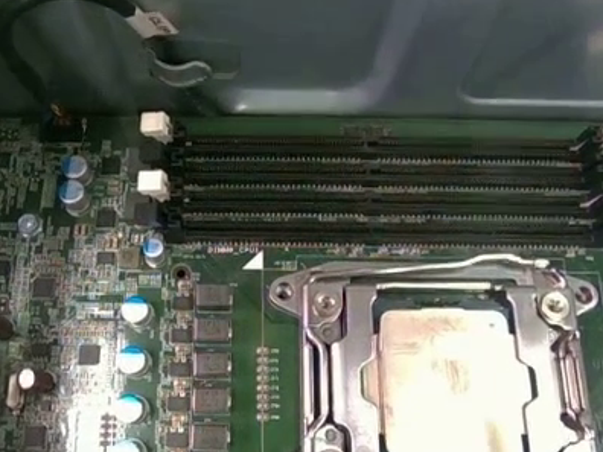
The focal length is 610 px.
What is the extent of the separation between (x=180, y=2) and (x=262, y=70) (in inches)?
1.52

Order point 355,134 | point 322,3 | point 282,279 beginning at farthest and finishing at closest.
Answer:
1. point 355,134
2. point 282,279
3. point 322,3

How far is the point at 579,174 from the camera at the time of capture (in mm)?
206

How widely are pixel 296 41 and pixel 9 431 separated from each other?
0.468ft

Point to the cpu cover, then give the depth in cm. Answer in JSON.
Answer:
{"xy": [352, 373], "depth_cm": 17.5}

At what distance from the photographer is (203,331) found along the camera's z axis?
0.176 meters

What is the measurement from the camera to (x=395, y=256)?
19.5 centimetres

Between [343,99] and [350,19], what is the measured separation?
39mm

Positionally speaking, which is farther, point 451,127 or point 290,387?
point 451,127

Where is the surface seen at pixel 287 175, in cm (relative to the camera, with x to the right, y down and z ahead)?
(-0.5, -1.6, 20.0)

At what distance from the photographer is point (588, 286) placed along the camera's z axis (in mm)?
197

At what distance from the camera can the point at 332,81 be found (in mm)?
203

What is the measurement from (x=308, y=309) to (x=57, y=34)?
0.107m

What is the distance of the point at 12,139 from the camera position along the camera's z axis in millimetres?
199

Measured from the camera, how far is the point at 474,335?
0.181 metres

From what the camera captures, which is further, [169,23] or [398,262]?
[398,262]

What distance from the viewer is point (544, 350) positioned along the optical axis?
183mm

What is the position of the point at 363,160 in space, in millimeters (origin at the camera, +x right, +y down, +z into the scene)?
(20, -21, 204)

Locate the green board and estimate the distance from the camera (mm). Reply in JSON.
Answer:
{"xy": [40, 341], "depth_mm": 176}
